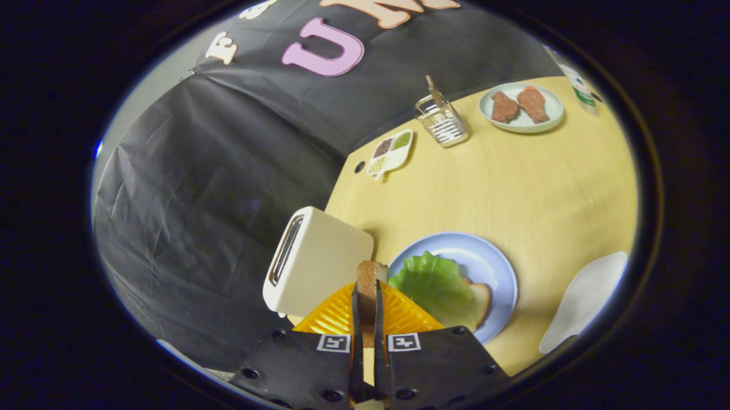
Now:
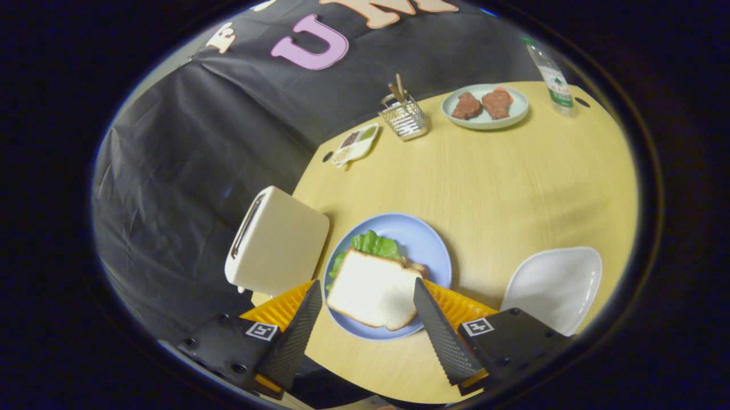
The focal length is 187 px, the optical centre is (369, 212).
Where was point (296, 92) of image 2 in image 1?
[316, 101]
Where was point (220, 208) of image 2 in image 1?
[251, 225]
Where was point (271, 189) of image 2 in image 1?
[310, 210]
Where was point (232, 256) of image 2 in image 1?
[271, 281]
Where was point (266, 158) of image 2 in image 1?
[294, 171]
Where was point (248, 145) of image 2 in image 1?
[273, 159]
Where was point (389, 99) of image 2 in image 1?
[422, 103]
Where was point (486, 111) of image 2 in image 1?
[524, 113]
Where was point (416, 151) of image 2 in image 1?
[460, 159]
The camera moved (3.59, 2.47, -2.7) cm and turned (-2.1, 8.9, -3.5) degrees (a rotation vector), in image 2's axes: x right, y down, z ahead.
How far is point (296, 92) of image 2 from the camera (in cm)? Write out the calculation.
Match in image 1: (316, 101)
Lens distortion: too large to triangulate
Depth ≈ 62.9 cm
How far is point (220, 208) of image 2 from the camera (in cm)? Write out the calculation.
Match in image 1: (251, 225)
Lens distortion: too large to triangulate
Depth ≈ 61.5 cm
